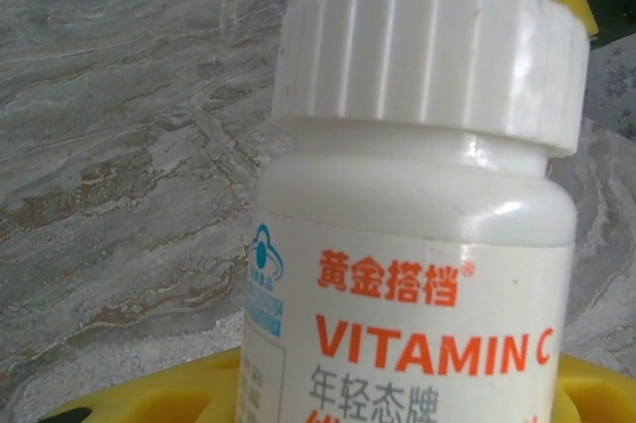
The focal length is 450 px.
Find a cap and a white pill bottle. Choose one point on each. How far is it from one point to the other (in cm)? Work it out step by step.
Cap: at (473, 54), depth ~ 4.4 cm
White pill bottle: at (412, 237), depth ~ 4.3 cm
Offset across the image ~ 1.9 cm
Depth offset = 4.4 - 4.3 = 0.1 cm
Total distance = sqrt(offset across the image**2 + depth offset**2) = sqrt(1.9**2 + 0.1**2) = 1.9 cm
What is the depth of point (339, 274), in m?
0.045
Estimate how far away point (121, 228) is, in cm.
29.8
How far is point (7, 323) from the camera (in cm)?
24.5
